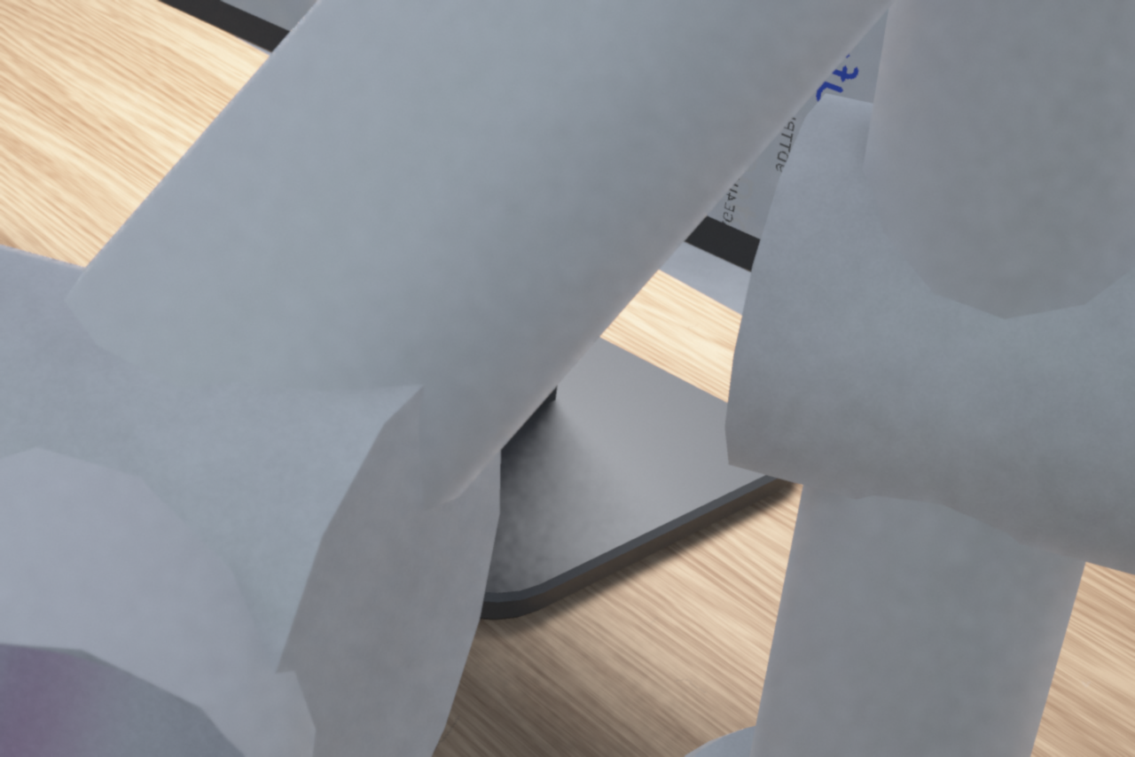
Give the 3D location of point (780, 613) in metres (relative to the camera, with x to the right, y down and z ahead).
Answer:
(0.047, 0.052, 0.404)

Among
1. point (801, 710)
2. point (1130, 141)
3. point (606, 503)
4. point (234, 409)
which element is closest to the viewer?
point (234, 409)

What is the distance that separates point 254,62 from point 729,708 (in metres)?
0.579

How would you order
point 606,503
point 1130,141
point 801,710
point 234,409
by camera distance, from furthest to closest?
point 606,503, point 801,710, point 1130,141, point 234,409

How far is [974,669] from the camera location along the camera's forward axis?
37.2cm

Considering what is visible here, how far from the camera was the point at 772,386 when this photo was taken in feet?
1.145

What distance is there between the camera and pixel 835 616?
38.0cm

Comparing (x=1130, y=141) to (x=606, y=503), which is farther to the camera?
(x=606, y=503)

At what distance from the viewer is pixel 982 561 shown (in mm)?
361

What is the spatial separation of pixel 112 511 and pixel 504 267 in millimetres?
58

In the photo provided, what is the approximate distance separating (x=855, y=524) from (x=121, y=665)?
20.8 centimetres

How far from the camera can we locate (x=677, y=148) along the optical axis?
24.1 centimetres

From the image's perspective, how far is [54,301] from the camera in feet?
0.810

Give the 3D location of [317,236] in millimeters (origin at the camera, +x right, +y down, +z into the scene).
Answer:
(-31, -18, 232)

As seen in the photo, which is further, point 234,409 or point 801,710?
point 801,710

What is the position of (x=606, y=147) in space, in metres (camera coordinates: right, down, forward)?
(0.005, -0.030, 0.236)

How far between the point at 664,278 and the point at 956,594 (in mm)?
447

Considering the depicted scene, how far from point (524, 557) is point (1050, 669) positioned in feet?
0.718

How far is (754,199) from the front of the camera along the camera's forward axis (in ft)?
1.753

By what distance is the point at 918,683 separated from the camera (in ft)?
1.230

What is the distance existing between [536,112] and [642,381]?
1.509 ft

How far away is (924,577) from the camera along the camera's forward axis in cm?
36.4
